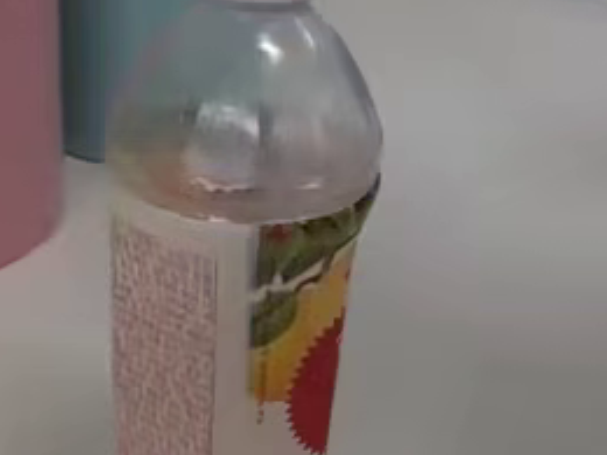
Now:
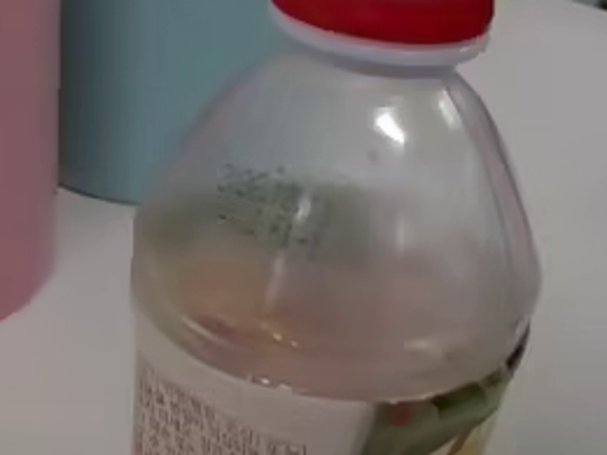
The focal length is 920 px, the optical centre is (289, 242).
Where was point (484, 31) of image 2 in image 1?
out of view
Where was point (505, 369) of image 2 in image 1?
[353, 209]
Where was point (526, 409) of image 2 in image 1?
[459, 316]
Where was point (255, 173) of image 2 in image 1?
[178, 79]
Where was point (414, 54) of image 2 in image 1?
out of view
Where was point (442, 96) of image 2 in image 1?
[298, 25]
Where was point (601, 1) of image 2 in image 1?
out of view
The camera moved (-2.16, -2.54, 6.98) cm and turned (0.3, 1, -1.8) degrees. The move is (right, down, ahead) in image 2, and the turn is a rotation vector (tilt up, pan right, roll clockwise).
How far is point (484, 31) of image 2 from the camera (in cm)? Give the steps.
Same point in image 1: out of view, so can't triangulate
Estimated depth ≈ 12.8 cm
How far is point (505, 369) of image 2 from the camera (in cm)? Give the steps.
Same point in image 1: (353, 209)
Lens distortion: small
With the camera's turn undone = (353, 209) rotated by (-0.3, -1, 1.8) degrees = (338, 216)
Parallax in x = 338 - 505 = -167 px
Pixels from centre = 338 - 289 = 49 px
Depth = (focal length * move right - pixels from centre * move ahead) / parallax = (920 * (-2.16) - 49 * 6.98) / (-167) = (-1987.2 - 342.02) / (-167) = -2329.22 / (-167) = 13.9 cm
